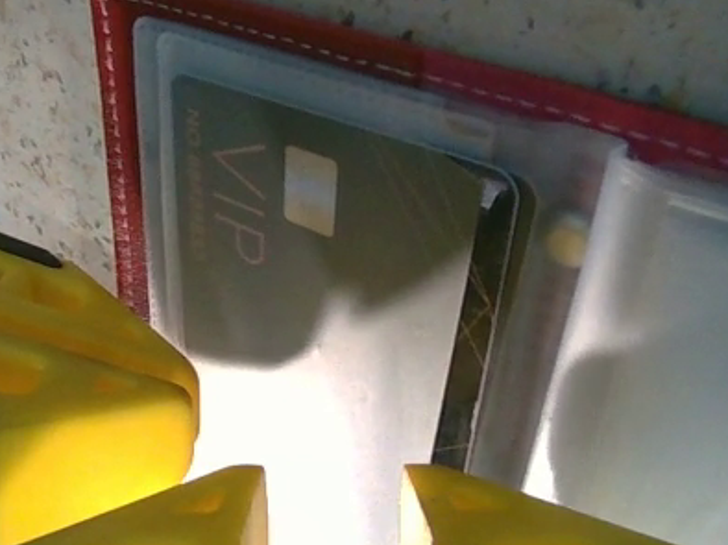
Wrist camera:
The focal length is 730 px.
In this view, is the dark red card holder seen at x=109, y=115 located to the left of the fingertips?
Yes
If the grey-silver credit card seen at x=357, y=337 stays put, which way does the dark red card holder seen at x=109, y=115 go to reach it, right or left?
Right
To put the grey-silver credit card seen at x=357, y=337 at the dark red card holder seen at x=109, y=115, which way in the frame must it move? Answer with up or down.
Up
